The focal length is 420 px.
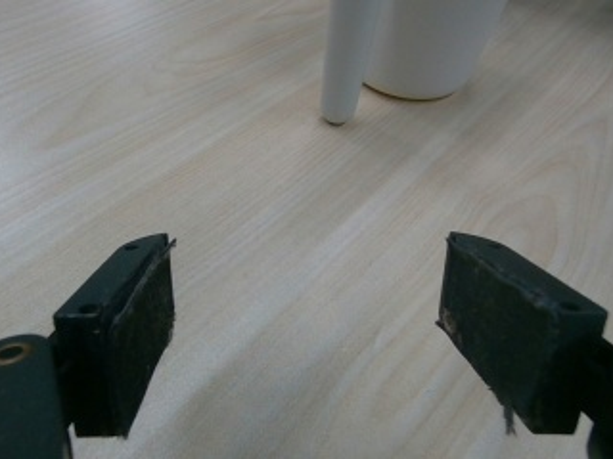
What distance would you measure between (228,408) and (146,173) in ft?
0.348

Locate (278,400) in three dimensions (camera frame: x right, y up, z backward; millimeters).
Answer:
(-9, -52, -126)

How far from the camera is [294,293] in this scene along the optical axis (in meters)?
0.149

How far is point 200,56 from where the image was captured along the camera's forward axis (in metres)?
0.235

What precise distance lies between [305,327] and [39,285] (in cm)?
9.5

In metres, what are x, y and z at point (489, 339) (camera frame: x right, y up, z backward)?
(0.035, -0.021, -0.083)

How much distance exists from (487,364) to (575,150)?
0.174m

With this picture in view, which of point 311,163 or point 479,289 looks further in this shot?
point 311,163

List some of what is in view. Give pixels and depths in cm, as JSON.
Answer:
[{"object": "white cup", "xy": [430, 48], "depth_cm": 19.9}, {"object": "side holder", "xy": [345, 58], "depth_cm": 17.6}]

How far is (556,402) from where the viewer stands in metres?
0.071

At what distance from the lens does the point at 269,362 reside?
13.3 centimetres

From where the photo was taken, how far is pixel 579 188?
0.197m

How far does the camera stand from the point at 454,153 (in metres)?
0.204

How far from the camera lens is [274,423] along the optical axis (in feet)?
0.400

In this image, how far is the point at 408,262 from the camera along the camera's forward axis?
0.162 meters

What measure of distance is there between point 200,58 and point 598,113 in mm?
221

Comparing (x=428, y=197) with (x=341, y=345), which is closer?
(x=341, y=345)

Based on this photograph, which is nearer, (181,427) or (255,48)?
(181,427)
